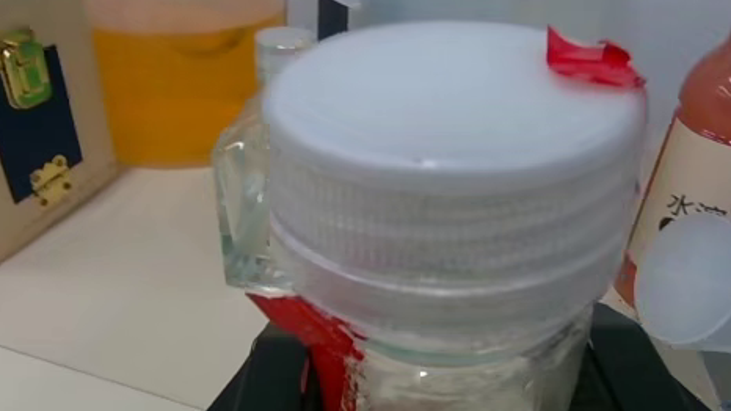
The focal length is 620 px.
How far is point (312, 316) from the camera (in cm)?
6.5
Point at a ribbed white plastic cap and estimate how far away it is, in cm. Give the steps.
Pixel: (392, 124)
Edges: (270, 176), (634, 193)
Size in the image = √((634 − 270)² + (193 − 176)²) = 364 px
Physical size ≈ 3.6 cm
Depth = focal length × physical size ÷ size in the image = 620 × 3.6 ÷ 364 = 6.1 cm
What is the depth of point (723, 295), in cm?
21.4
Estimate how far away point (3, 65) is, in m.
0.32
